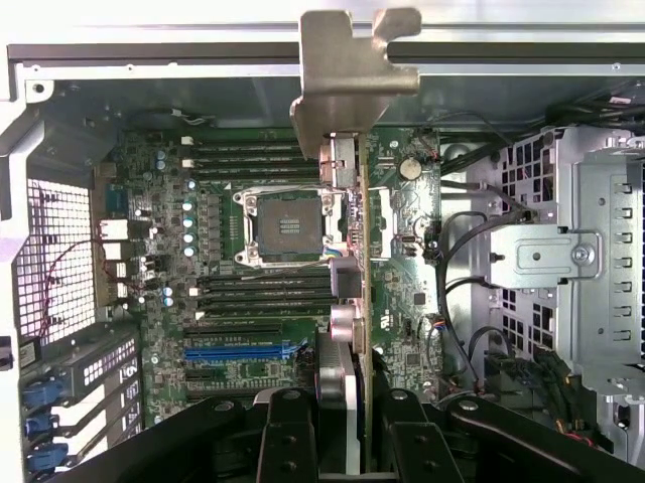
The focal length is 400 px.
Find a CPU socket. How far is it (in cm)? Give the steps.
Position in the image: (289, 220)
Opposite edges: (244, 227), (337, 225)
Size in pixels = sqrt((337 - 244)**2 + (227 - 225)**2) = 93 px
Real size ~ 8.5 cm
Depth = focal length * real size / size in pixels = 400 * 8.5 / 93 = 36.6 cm
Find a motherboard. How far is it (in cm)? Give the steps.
Position in the image: (229, 220)
Opposite edges: (117, 281), (432, 255)
Size in pixels = sqrt((432 - 117)**2 + (281 - 255)**2) = 316 px
Real size ~ 28.7 cm
Depth = focal length * real size / size in pixels = 400 * 28.7 / 316 = 36.3 cm
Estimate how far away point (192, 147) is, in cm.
35.3
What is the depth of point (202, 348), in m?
0.367
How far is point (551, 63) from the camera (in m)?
0.226
